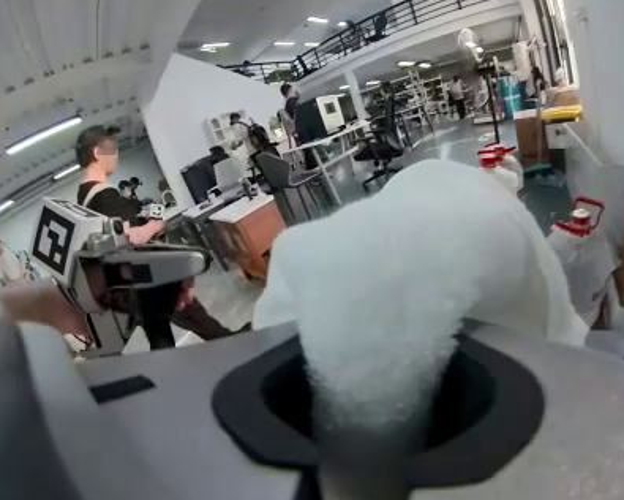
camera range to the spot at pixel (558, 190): 1151 mm.
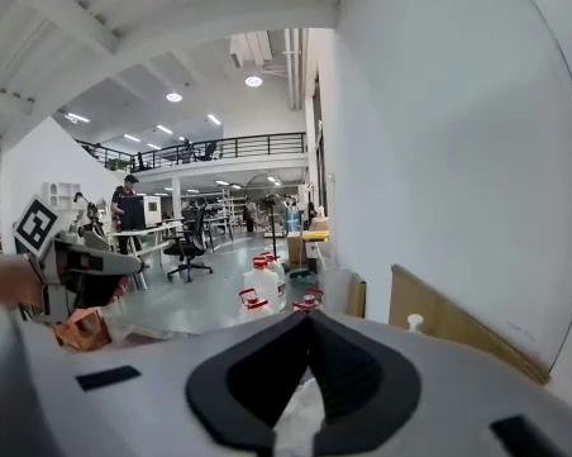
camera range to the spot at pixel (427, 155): 437 mm.
